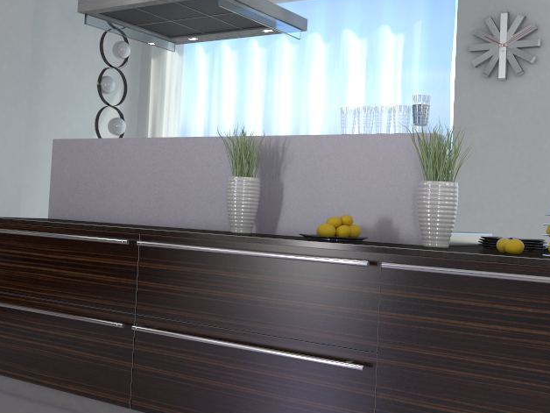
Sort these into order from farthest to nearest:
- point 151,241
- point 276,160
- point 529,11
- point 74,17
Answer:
1. point 74,17
2. point 529,11
3. point 276,160
4. point 151,241

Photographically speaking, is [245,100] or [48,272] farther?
[245,100]

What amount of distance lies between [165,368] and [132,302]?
32 cm

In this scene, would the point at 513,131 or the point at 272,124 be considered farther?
the point at 272,124

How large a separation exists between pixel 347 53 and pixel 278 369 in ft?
13.9

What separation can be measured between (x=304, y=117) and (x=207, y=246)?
389 cm

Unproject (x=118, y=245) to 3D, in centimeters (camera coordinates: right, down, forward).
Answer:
(-68, 17, 335)

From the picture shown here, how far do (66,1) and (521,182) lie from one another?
4.27 meters

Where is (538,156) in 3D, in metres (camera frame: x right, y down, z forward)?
(1.88, -0.36, 5.74)

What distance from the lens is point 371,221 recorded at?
3.26 meters

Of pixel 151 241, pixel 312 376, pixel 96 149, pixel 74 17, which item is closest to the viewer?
pixel 312 376

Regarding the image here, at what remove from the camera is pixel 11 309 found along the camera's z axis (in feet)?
12.1

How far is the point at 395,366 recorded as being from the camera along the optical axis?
2686mm

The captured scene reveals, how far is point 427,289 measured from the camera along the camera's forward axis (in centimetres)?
263

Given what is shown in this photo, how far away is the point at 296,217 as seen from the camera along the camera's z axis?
3.44 m

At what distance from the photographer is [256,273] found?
2.98 m

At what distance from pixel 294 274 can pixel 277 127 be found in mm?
4209

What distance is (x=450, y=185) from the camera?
9.67 feet

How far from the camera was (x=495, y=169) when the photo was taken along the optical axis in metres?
5.89

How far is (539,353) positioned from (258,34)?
2841 millimetres

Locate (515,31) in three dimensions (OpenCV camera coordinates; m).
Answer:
(1.75, -1.28, 5.79)

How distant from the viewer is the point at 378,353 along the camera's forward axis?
272cm

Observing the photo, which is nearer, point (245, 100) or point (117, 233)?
point (117, 233)
